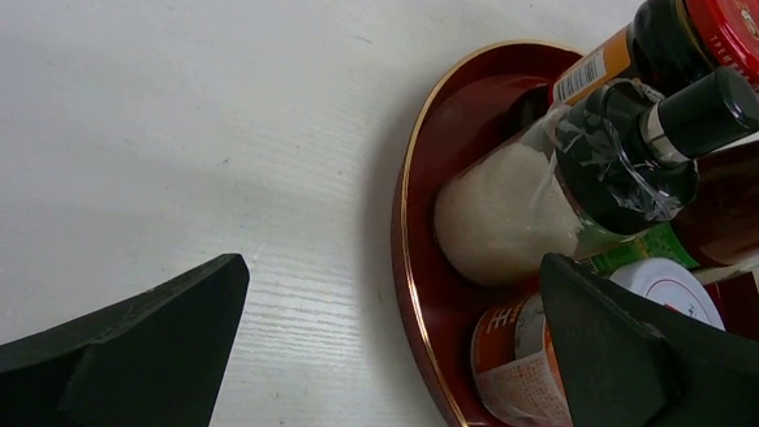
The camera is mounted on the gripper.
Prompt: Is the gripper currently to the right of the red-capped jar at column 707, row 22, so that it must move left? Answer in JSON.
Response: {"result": false}

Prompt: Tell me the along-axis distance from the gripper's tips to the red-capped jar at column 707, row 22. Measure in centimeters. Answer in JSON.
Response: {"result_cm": 10.9}

